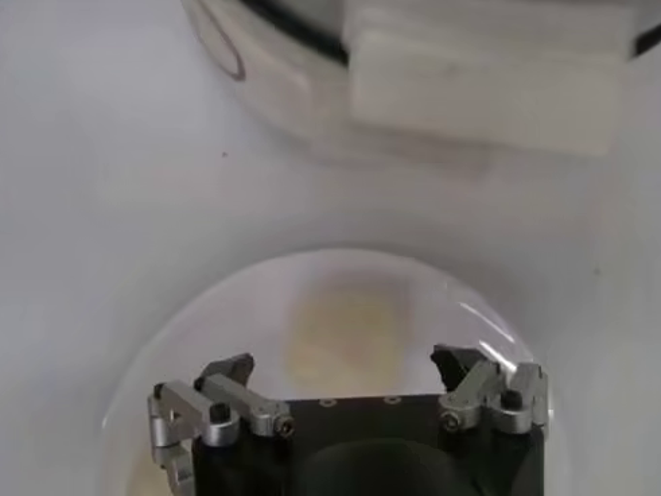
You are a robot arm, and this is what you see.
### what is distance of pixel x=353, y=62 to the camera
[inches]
5.5 inches

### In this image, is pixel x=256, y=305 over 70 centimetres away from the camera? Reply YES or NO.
NO

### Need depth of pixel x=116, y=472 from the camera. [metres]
0.271 metres

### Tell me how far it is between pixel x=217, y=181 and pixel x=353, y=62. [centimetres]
19.2 centimetres

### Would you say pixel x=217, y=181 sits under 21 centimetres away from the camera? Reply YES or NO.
NO

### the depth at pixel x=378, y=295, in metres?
0.307 metres

